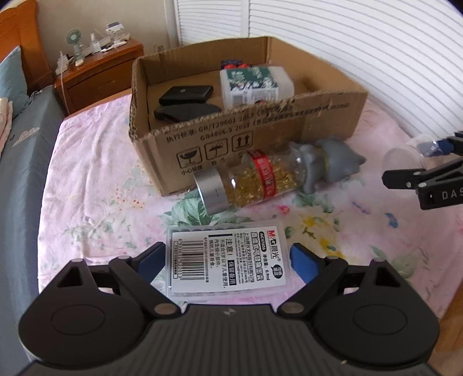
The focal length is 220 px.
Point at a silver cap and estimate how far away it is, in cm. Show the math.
Position in the image: (209, 184)
Edges: (204, 169), (219, 212)
Apparent span = sqrt((219 - 204)^2 + (212 - 169)^2) = 46 px
Actual span ≈ 3.7 cm
Distance = focal length * actual span / apparent span = 220 * 3.7 / 46 = 17.7 cm
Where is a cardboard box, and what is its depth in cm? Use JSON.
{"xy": [327, 105], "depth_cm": 18.4}
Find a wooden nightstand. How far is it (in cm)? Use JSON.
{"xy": [105, 73], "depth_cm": 79.4}
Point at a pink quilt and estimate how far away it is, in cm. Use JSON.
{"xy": [103, 210], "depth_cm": 20.0}
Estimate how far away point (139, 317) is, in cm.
5.4
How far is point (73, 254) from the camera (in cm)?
17.2
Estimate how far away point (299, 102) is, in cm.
17.0
